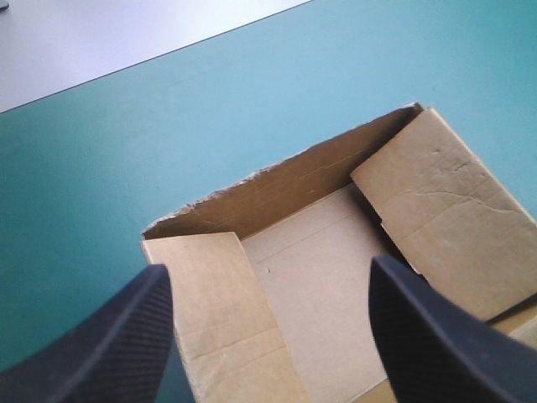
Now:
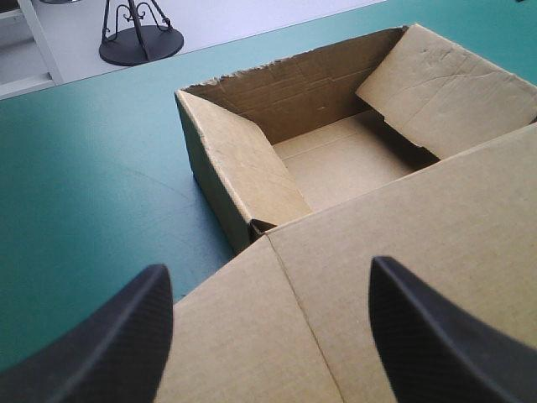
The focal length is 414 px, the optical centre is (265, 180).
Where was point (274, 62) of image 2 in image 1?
[260, 173]
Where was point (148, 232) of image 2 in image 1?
hidden
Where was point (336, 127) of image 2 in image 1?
[325, 204]
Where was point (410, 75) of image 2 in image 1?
[416, 177]
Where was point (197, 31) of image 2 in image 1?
out of view
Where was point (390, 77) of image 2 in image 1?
[392, 170]
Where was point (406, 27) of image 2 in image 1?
[420, 108]
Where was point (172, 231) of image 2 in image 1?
hidden
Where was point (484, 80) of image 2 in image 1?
[502, 218]
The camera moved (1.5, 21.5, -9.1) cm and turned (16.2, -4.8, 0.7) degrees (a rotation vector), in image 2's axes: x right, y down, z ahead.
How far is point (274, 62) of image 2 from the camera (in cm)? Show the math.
Same point in image 1: (260, 173)
Lens distortion: small
Without the rotation = (260, 173) rotated by (-16.2, 4.8, -0.7) degrees = (296, 293)
Parallax in y = 293 - 62 = 231 px
Pixels from centre = 293 - 180 = 113 px
Depth = (focal length * move down - pixels from centre * move ahead) / parallax = (414 * 21.5 - 113 * (-9.1)) / 231 = (8901 - (-1028.3)) / 231 = 9929.3 / 231 = 43.0 cm
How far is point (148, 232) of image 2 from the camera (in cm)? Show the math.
Same point in image 1: hidden, so can't triangulate
Depth by eye: about 40.3 cm
